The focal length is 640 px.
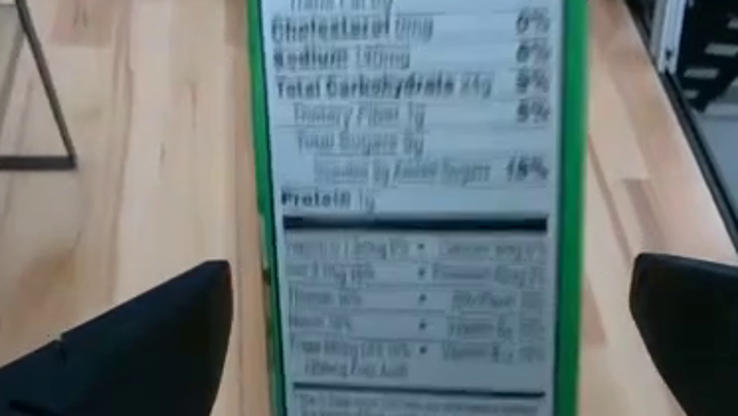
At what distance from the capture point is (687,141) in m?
0.610

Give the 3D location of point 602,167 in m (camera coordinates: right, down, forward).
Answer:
(0.207, -0.036, 0.566)

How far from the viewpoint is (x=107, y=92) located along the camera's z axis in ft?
1.622

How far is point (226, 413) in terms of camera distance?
0.394 meters

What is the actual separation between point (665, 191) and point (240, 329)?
39.0 cm

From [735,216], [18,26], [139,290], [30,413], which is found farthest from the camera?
[735,216]

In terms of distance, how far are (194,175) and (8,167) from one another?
0.413 feet

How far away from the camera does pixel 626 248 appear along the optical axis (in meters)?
0.525

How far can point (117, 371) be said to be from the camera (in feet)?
0.228

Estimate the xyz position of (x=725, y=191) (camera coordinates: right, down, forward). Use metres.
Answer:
(0.326, -0.016, 0.581)

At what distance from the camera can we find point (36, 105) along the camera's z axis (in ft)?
1.558

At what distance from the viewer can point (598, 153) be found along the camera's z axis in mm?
574

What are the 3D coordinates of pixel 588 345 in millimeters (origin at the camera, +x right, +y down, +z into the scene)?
(161, 100, 473)

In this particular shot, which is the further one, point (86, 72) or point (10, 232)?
point (86, 72)

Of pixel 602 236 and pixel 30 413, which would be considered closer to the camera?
pixel 30 413

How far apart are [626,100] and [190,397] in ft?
2.014

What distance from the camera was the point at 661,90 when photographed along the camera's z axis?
2.102ft

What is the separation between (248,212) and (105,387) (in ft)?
1.332

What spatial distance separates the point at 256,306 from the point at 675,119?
44.7 centimetres

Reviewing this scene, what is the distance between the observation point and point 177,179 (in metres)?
0.469

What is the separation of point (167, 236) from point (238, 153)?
87mm

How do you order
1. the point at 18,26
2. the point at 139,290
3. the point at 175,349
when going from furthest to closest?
the point at 139,290, the point at 18,26, the point at 175,349

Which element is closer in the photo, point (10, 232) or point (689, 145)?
point (10, 232)
